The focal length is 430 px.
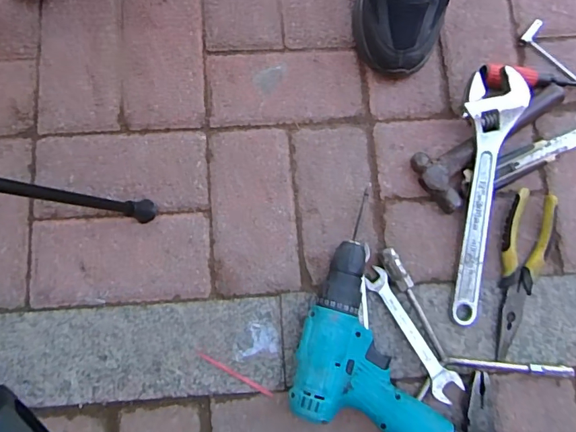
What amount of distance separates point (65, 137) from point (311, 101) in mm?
295

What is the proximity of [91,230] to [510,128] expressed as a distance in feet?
1.598

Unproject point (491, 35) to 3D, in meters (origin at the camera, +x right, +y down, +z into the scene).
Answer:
(0.259, -0.230, 0.563)

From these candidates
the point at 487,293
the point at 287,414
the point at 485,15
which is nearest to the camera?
the point at 287,414

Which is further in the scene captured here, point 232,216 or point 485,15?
point 485,15

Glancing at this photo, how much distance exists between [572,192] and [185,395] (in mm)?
496

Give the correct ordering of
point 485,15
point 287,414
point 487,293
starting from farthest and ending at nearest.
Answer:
point 485,15, point 487,293, point 287,414

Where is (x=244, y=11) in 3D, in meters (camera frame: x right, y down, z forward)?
(-0.055, -0.259, 0.548)

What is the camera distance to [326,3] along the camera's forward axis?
1.840 ft

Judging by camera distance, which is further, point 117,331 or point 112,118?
point 112,118

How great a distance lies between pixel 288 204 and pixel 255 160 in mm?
66

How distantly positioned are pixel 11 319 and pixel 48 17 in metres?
0.365

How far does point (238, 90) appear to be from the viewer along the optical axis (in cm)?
52.9

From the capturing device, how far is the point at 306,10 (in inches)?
21.95

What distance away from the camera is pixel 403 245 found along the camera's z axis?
0.499 m

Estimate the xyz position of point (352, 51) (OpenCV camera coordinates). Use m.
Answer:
(0.081, -0.208, 0.553)

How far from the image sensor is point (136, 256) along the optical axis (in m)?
0.476

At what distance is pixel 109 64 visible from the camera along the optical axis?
0.514 m

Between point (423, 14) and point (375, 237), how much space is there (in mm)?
265

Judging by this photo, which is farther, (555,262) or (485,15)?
(485,15)

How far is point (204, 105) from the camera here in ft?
1.707

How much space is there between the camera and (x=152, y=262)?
477mm

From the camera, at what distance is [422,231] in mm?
504
